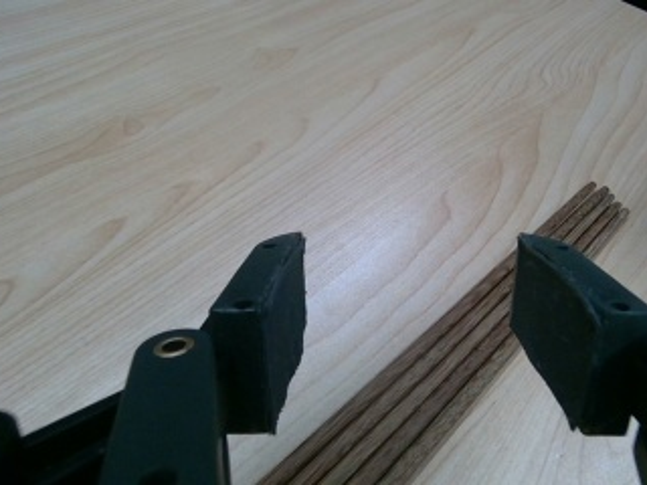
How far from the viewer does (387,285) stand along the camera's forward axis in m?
0.201

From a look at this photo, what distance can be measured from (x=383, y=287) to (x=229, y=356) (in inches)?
5.24

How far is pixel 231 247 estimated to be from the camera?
212 mm

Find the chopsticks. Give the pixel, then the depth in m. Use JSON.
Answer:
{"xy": [443, 354], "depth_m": 0.176}

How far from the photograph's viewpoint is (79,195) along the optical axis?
0.752 ft

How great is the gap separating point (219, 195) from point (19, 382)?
11.3 cm

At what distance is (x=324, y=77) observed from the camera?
293 millimetres

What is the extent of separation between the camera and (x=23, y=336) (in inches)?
7.31

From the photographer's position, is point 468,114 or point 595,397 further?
point 468,114

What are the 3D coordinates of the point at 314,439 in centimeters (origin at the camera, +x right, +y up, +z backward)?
(-0.3, -7.1, -15.9)

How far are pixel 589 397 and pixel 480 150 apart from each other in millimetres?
211

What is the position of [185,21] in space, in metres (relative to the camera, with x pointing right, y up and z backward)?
(-0.099, 0.161, -0.328)

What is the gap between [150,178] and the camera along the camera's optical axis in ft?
0.775

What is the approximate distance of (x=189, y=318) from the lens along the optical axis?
0.190 meters

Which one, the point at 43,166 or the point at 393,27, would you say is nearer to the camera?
the point at 43,166

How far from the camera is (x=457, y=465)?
0.156 metres

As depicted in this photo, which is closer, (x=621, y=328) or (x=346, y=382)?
(x=621, y=328)
